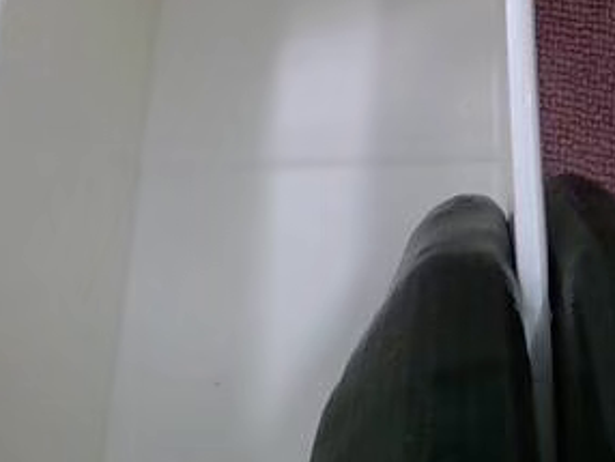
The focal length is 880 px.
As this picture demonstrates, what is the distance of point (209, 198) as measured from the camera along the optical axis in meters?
0.14

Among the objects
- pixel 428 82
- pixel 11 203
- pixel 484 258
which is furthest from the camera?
pixel 428 82

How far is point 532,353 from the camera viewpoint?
74 millimetres

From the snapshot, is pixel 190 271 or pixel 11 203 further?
pixel 190 271

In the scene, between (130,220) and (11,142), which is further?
(130,220)

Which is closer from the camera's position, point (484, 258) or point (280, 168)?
point (484, 258)

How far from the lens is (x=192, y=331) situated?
5.16 inches

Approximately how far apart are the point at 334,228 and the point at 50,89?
0.143ft

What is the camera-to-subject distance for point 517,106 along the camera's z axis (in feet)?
0.27

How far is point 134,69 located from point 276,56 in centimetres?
2.2

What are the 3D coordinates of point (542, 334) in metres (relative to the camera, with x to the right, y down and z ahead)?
(0.020, 0.009, 0.074)

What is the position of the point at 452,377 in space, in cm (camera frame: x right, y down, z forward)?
(1.1, 1.1, 6.4)

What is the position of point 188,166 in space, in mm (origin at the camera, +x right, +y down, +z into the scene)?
(-18, -10, 141)

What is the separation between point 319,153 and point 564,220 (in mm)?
63

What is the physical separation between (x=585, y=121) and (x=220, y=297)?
5.9 cm

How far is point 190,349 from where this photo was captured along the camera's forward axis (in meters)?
0.13

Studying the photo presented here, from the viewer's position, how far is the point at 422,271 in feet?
0.24

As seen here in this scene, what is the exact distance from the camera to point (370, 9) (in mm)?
141

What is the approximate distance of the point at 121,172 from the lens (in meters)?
0.14

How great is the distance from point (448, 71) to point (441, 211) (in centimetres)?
5.3

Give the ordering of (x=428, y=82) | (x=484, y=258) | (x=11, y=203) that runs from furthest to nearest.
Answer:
(x=428, y=82), (x=11, y=203), (x=484, y=258)

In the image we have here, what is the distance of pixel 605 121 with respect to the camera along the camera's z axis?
12.2 centimetres
